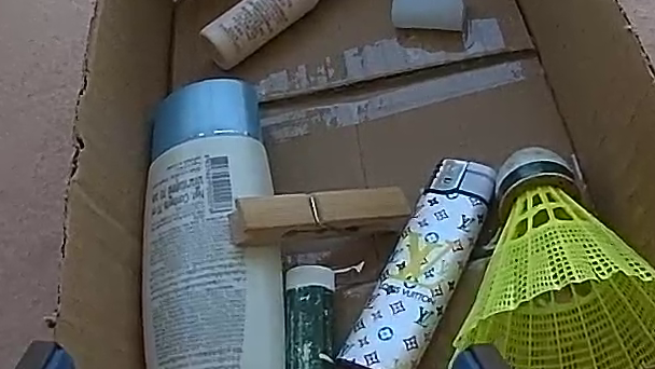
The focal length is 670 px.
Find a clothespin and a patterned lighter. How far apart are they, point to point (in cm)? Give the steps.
Clothespin: at (320, 217), depth ≈ 20.5 cm
Patterned lighter: at (417, 284), depth ≈ 19.5 cm
Gap across the image ≈ 3.5 cm
Depth gap = 20.5 - 19.5 = 1.0 cm
Straight-line distance = √(gap across the image² + depth gap²) = √(3.5² + 1.0²) = 3.6 cm
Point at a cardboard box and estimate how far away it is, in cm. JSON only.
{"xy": [95, 187], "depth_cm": 20.9}
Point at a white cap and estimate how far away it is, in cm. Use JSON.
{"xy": [428, 3], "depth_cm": 25.3}
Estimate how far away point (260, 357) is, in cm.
18.7
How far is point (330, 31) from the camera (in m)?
0.279
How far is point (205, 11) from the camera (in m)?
0.309
